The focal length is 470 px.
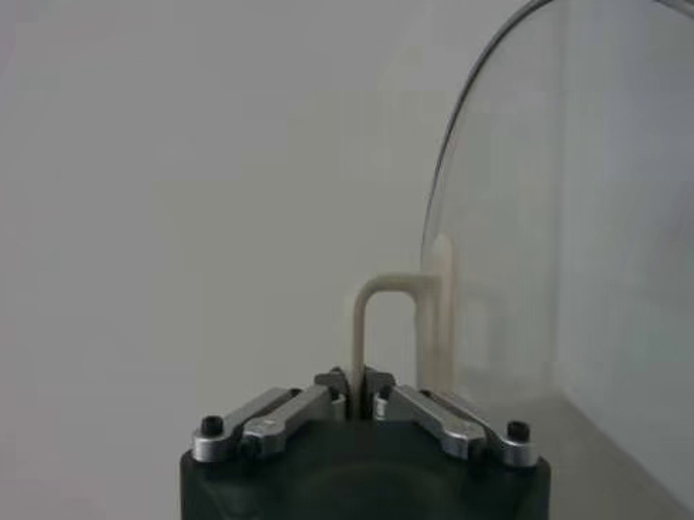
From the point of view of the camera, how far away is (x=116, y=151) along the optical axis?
56.6cm

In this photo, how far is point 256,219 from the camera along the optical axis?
56.2cm

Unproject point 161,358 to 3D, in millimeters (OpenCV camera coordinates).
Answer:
(-233, 123, 575)

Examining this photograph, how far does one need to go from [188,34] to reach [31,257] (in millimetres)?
342

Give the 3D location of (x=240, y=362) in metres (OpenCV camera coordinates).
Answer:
(-0.131, 0.127, 0.571)

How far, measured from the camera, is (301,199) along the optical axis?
1.834 ft

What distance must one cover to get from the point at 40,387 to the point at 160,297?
20.1cm

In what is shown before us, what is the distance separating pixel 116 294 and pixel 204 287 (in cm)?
11.3

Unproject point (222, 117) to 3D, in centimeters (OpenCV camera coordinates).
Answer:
(-15.2, -17.2, 56.1)

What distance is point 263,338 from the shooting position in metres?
0.568

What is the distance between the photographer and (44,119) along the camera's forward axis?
1.861 ft

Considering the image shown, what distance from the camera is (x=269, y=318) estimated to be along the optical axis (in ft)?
1.860

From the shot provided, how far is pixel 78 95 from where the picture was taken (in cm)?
56.4

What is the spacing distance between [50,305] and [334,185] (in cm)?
39.2

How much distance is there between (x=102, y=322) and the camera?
1.888 ft

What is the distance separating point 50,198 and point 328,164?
35.4 centimetres

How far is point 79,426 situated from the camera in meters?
0.584

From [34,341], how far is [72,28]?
396 millimetres
